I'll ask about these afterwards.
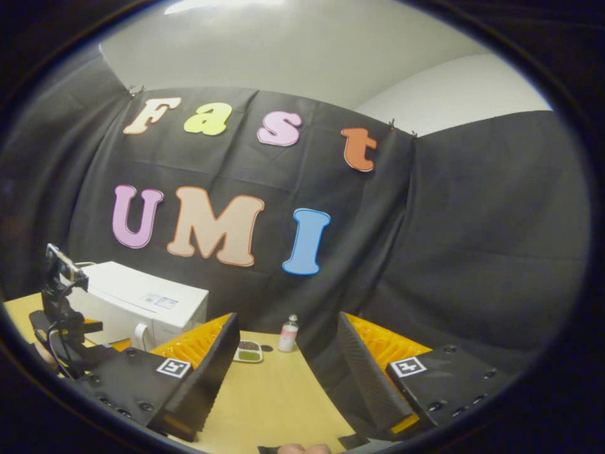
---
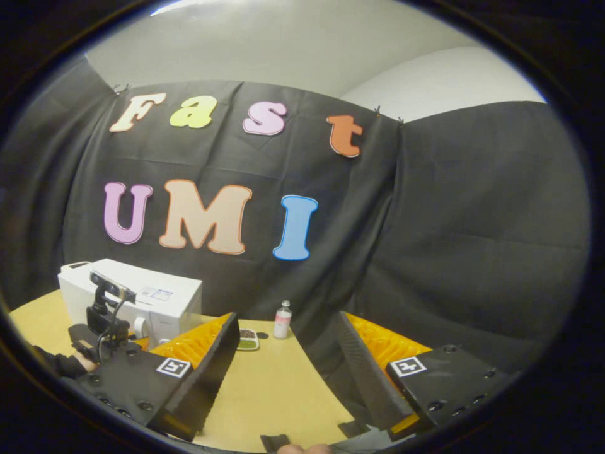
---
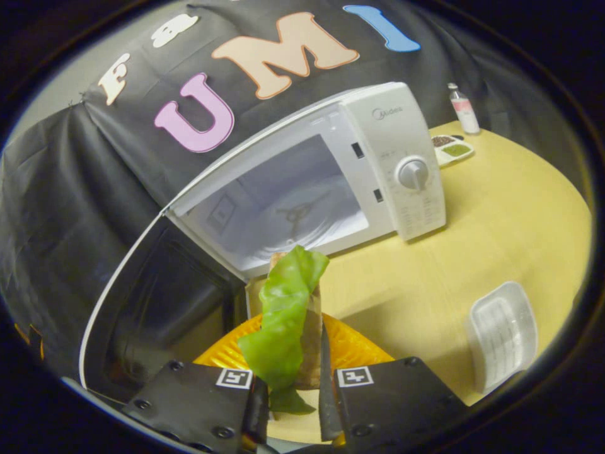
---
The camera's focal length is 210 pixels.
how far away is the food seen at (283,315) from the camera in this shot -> 9.6 centimeters.
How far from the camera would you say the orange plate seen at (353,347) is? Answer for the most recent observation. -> 8.9 centimeters.
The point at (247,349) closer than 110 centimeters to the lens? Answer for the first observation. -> Yes.
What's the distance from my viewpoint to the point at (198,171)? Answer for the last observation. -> 68.0 centimeters.
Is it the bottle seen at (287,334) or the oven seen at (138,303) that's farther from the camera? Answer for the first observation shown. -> The bottle.
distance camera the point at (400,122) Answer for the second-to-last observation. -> 89.4 centimeters.
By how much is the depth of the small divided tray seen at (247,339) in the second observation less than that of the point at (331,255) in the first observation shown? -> 22.1 centimeters.
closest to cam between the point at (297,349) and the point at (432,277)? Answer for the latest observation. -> The point at (297,349).
